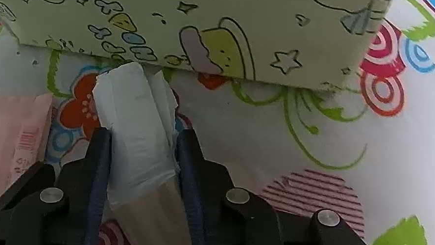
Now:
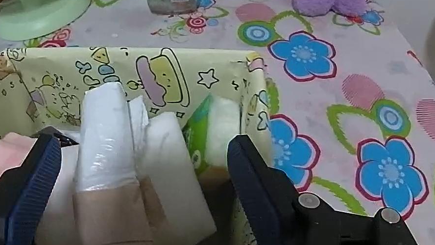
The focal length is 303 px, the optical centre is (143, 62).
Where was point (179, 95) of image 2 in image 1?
out of view
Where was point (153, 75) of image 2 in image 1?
out of view
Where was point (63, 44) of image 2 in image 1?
out of view
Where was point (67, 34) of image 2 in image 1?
out of view
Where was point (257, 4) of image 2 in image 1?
out of view
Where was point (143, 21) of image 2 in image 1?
out of view
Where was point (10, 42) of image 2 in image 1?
out of view
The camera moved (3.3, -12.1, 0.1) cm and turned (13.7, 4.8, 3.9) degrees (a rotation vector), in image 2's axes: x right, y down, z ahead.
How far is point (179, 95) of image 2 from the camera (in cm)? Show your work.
In image 1: out of view, so can't triangulate
Estimated depth ≈ 20.3 cm
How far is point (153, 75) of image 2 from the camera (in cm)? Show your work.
In image 1: out of view, so can't triangulate
Estimated depth ≈ 20.0 cm
